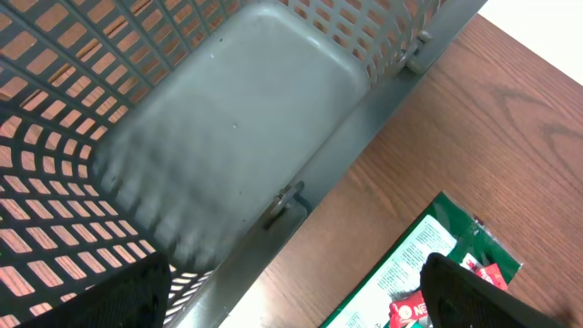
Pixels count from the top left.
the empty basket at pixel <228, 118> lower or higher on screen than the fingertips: higher
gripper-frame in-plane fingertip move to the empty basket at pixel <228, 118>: left 9.3 centimeters, down 5.4 centimeters
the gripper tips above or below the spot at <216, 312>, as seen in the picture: above
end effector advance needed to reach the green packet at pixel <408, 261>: 22.0 centimeters
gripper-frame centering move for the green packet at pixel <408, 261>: right 15.1 centimeters, down 21.2 centimeters
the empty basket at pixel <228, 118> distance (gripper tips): 35.1 centimeters
